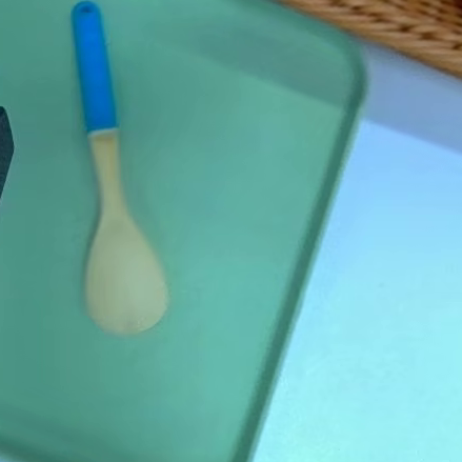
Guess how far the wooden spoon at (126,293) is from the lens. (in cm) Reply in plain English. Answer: The distance between the lens and the wooden spoon at (126,293) is 34.0 cm.
